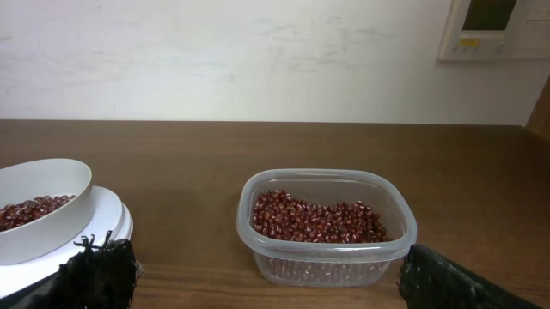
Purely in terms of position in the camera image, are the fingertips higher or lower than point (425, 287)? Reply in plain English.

In the camera image, the fingertips appear higher than point (425, 287).

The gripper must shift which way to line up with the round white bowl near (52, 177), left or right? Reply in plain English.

Relative to the end effector, the round white bowl falls on the left.

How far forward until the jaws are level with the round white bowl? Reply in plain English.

Ignoring sideways offset, the round white bowl is ahead of the fingertips along the tool axis by 20.0 centimetres.

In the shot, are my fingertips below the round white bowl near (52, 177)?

Yes.

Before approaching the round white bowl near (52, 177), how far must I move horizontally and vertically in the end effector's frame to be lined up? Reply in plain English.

To center the round white bowl near (52, 177) on the tool axis, the gripper moves 25.0 centimetres to the left and 8.2 centimetres down.

